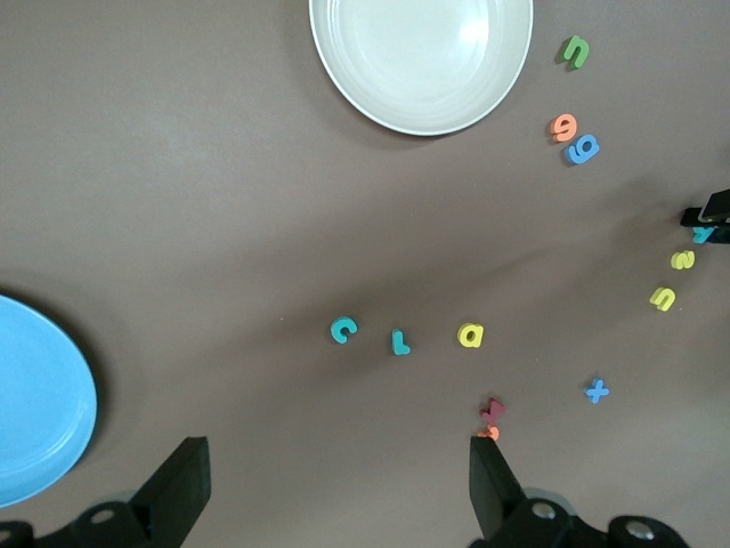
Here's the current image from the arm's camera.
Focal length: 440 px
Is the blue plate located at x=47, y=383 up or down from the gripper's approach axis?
down
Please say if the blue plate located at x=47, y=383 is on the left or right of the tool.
left
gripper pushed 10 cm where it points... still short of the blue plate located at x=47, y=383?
yes
